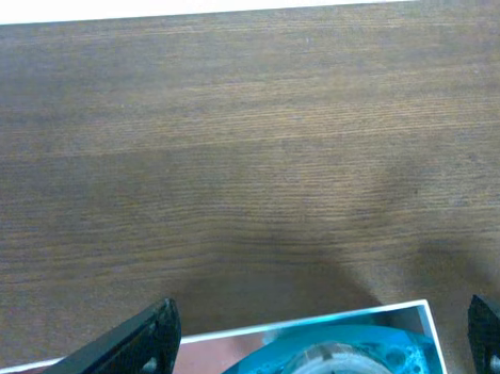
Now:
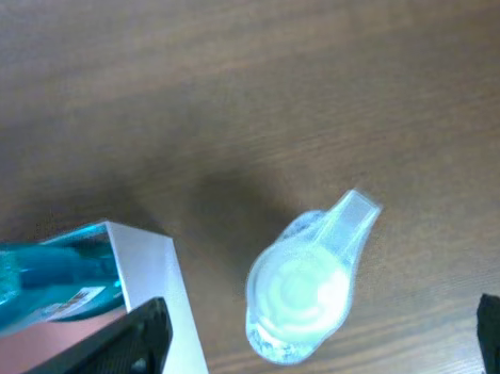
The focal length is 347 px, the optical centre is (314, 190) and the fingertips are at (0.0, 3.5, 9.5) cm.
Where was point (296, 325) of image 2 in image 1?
out of view
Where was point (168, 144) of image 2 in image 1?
[385, 197]
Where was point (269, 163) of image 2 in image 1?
[498, 239]
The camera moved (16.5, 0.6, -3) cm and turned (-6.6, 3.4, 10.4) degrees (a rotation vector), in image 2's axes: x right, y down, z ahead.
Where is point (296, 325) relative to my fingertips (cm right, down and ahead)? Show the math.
Match in image 1: out of view, so can't triangulate
Estimated depth ≈ 11.3 cm
Right of the camera = (x - centre x) * depth / focal length = (296 - 314) * 11.3 / 347 = -0.6 cm
Down from the camera = (y - centre y) * depth / focal length = (325 - 190) * 11.3 / 347 = 4.4 cm
From the fingertips = (right, down, depth) - fingertips = (-0.6, 4.4, 11.3) - (0.0, 3.5, 9.5) = (-0.6, 0.9, 1.8) cm
Between the fingers? maybe
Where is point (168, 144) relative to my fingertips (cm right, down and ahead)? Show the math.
Match in image 1: (385, 197)
Lens distortion: small
Corrected for the turn = (385, 197) rotated by (6.6, -3.4, -10.4) degrees = (361, 146)
Parallax in x = 361 - 168 = 193 px
Pixels from centre = 361 - 314 = 47 px
Depth = (focal length * move right - pixels from centre * move ahead) / parallax = (347 * 16.5 - 47 * (-3)) / 193 = (5725.5 - (-141)) / 193 = 5866.5 / 193 = 30.4 cm
Right of the camera = (x - centre x) * depth / focal length = (168 - 314) * 30.4 / 347 = -12.8 cm
Down from the camera = (y - centre y) * depth / focal length = (144 - 190) * 30.4 / 347 = -4.0 cm
From the fingertips = (right, down, depth) - fingertips = (-12.8, -4.0, 30.4) - (0.0, 3.5, 9.5) = (-12.8, -7.5, 20.9) cm
Between the fingers? no
